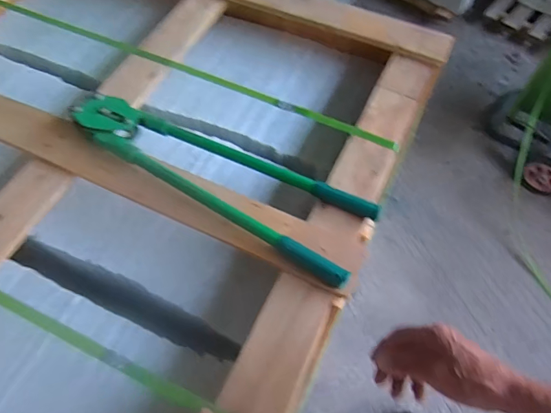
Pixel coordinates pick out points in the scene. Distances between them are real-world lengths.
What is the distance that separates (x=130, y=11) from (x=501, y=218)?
1415mm

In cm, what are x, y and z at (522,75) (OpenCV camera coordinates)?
(125.0, -66.2, 200.8)

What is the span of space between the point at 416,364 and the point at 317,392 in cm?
90.9

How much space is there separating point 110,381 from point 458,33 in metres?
2.306

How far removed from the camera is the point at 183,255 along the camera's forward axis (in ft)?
2.202

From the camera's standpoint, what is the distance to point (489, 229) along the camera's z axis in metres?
1.498

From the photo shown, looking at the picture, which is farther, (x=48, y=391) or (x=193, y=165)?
(x=193, y=165)

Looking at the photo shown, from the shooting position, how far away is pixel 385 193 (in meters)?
1.529

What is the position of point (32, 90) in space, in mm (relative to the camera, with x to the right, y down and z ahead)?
(-480, -229, 800)

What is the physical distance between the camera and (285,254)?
552mm

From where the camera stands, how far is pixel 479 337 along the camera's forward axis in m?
1.338

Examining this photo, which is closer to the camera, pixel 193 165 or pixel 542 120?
pixel 193 165

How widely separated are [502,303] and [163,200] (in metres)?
1.272

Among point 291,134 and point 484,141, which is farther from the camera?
point 484,141

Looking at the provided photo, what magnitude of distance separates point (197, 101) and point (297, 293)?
1.507 feet

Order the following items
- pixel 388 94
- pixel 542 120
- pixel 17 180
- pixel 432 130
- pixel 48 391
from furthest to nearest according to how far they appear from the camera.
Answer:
pixel 432 130 → pixel 542 120 → pixel 388 94 → pixel 17 180 → pixel 48 391

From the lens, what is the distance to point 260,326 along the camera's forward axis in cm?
51.7

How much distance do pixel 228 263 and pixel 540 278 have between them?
1.297 meters

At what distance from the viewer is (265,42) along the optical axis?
0.917 meters

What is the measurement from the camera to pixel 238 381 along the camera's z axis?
483 millimetres

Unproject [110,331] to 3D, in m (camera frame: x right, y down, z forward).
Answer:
(-0.243, 0.186, 0.597)

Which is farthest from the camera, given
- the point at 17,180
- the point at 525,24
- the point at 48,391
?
the point at 525,24

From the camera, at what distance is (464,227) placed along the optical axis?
59.20 inches
